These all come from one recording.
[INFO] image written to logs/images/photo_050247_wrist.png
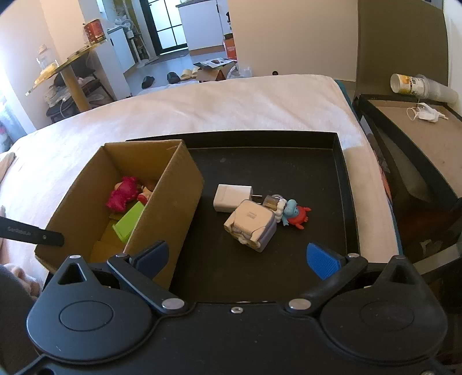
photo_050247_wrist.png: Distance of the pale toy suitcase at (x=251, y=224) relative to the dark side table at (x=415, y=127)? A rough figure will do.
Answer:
48 centimeters
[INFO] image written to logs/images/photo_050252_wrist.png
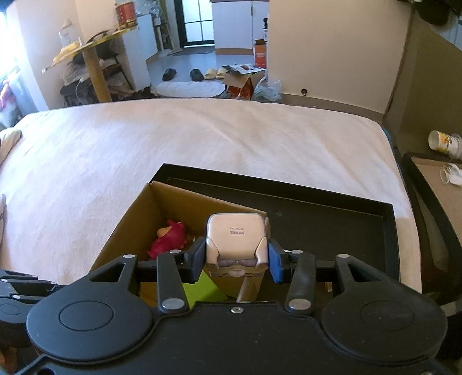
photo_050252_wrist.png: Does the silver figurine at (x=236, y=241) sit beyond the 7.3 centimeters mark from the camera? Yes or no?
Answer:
Yes
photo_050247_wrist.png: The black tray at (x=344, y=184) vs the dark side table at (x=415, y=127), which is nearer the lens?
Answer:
The black tray
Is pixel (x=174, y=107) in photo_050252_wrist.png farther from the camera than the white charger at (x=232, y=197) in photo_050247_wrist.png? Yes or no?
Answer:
Yes
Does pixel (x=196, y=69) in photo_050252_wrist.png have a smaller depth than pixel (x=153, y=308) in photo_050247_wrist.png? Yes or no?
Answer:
No
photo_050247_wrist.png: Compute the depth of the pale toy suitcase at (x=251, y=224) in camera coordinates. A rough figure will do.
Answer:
22 centimeters
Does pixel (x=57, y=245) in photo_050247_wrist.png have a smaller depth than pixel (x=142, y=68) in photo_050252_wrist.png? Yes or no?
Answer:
Yes
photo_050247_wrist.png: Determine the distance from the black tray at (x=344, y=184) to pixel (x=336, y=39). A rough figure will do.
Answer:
139 centimeters
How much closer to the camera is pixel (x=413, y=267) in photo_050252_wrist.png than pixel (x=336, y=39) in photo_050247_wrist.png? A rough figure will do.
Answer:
84 centimeters
